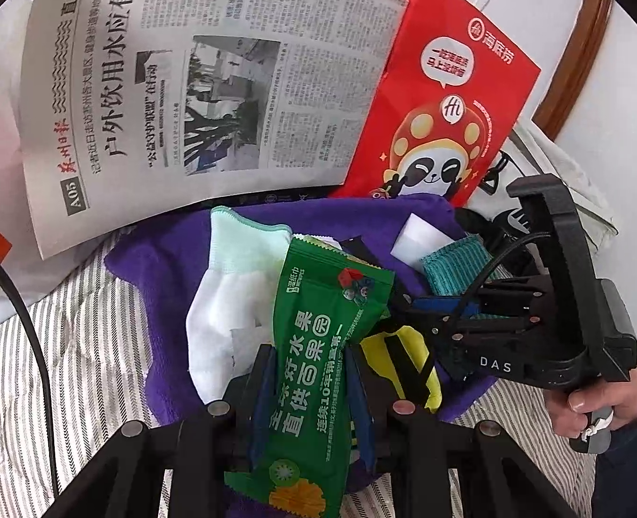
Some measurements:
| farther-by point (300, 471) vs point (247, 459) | 34 millimetres |
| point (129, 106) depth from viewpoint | 136 millimetres |
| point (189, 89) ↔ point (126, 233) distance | 122 millimetres |
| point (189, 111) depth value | 166 millimetres |
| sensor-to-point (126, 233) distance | 195 millimetres |
